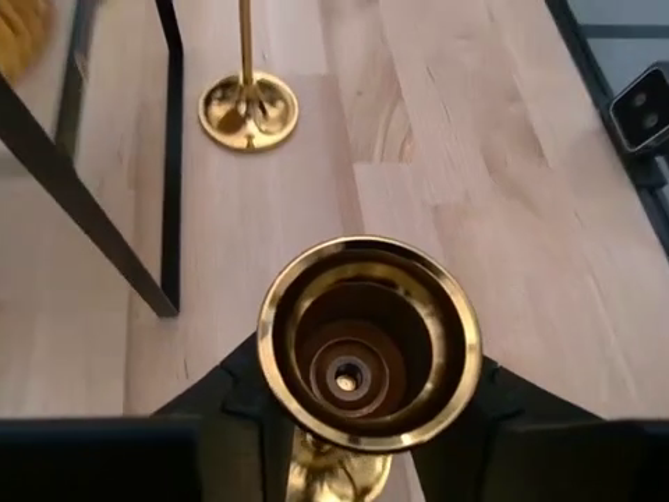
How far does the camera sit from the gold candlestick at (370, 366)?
9.7 cm
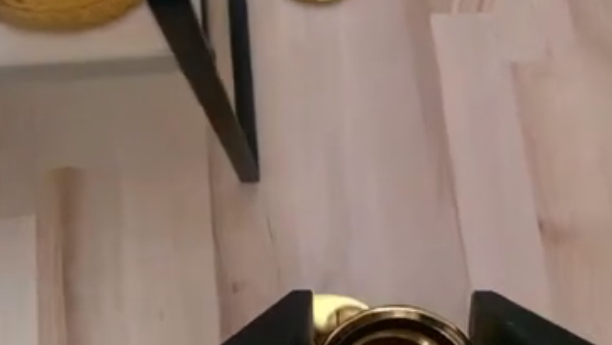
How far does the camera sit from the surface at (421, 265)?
30.3 cm
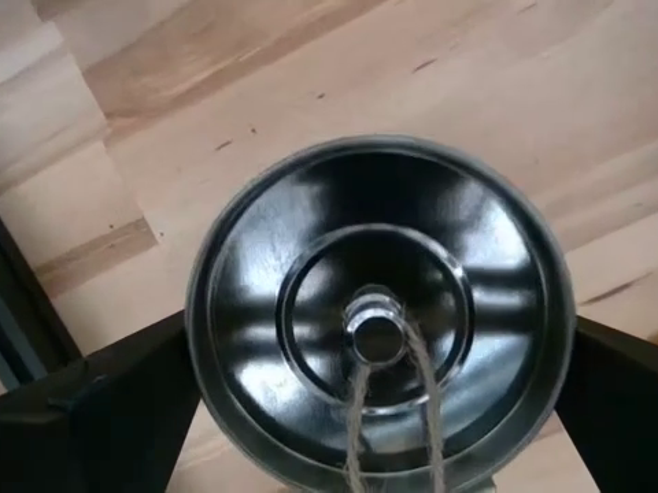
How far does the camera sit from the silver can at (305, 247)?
9.1 cm
